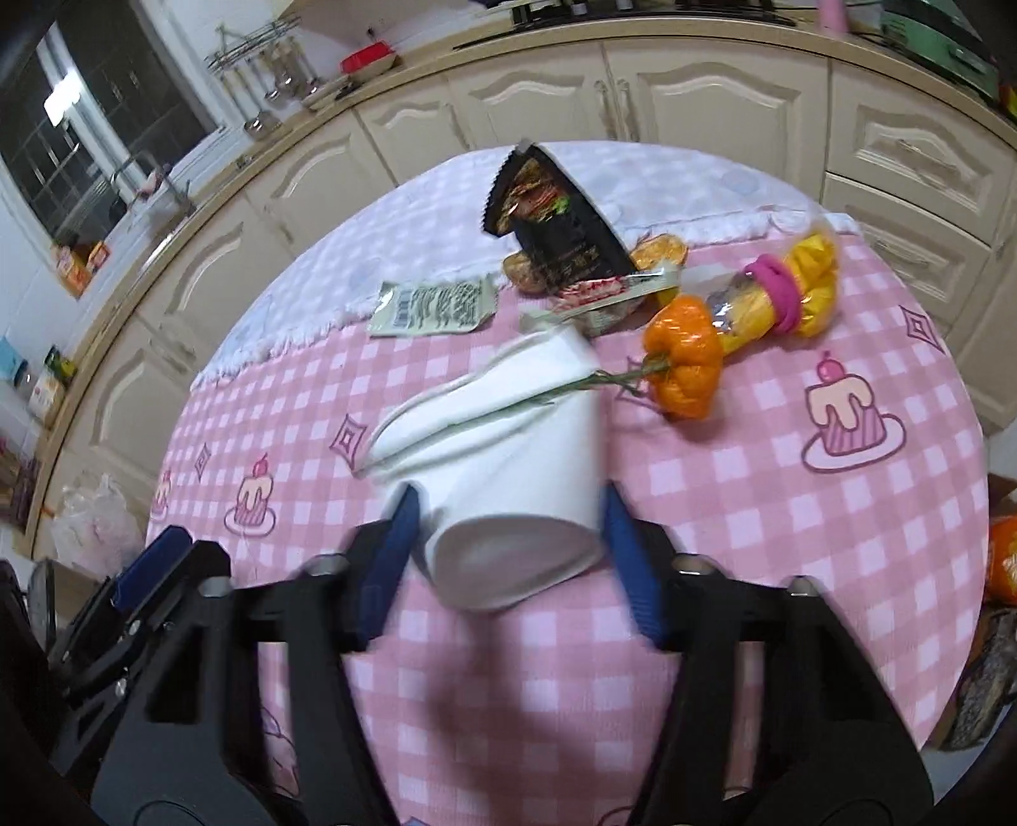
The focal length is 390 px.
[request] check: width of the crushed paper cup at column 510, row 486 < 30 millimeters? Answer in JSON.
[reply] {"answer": false}
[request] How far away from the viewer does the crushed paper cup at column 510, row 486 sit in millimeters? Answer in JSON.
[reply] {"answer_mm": 99}
